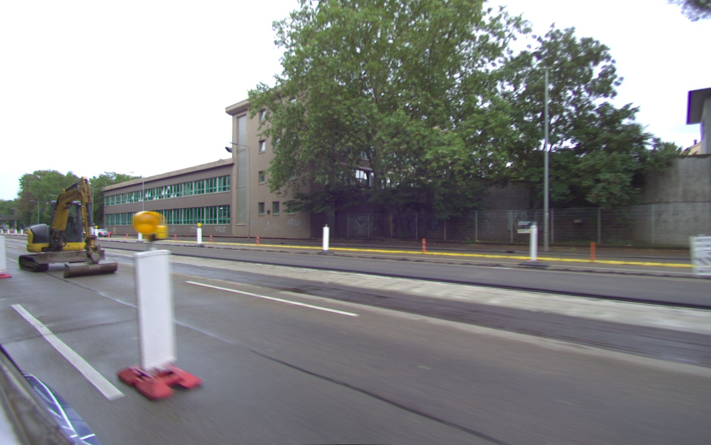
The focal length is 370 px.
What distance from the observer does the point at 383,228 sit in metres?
33.7

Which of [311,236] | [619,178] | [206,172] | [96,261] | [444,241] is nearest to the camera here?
[96,261]

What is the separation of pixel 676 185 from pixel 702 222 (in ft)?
7.40

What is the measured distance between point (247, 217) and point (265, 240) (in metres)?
4.69

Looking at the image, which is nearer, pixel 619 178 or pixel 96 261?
pixel 96 261

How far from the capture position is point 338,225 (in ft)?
123

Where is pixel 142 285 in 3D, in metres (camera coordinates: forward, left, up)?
(9.79, 5.50, -1.65)

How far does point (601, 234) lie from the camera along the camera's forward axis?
80.6ft

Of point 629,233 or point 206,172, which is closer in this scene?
point 629,233

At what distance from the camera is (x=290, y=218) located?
4048 cm

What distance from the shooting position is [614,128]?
23.6 meters

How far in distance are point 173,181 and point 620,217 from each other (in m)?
59.7

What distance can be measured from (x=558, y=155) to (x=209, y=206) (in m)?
44.1

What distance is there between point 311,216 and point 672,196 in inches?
1114

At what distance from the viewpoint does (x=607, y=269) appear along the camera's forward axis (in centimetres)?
1104

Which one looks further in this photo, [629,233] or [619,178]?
[629,233]

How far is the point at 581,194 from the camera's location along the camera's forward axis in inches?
959

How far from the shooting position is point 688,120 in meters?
32.6

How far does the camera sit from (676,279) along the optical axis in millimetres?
8478

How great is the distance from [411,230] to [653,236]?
61.0 ft

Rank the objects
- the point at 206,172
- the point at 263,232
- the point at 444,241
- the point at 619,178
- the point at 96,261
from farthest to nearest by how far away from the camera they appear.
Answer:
1. the point at 206,172
2. the point at 263,232
3. the point at 444,241
4. the point at 619,178
5. the point at 96,261

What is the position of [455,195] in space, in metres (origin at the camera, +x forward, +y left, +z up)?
(28.32, -8.07, 1.91)

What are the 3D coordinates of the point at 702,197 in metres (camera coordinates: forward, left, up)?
(19.76, -18.85, 1.26)
